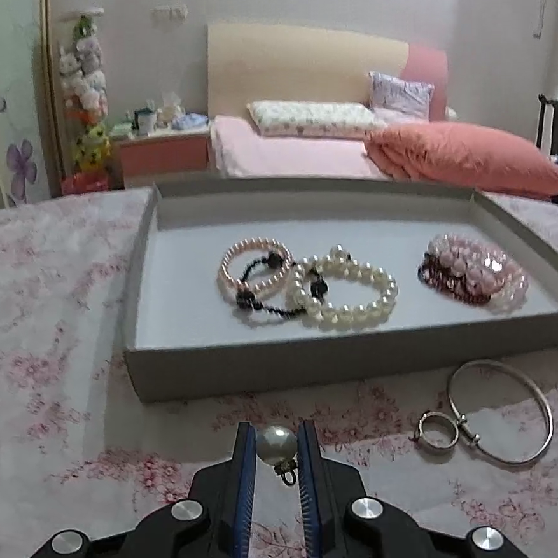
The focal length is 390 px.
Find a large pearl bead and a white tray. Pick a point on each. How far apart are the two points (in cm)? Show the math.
Large pearl bead: at (275, 443), depth ~ 12.5 cm
White tray: at (230, 354), depth ~ 16.8 cm
Offset in the image plane ~ 3.4 cm
Depth offset = 16.8 - 12.5 = 4.3 cm
Total distance = sqrt(offset in the image plane**2 + depth offset**2) = sqrt(3.4**2 + 4.3**2) = 5.5 cm
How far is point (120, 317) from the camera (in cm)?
22.7
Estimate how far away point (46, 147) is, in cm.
166.1
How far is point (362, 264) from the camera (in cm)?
26.9
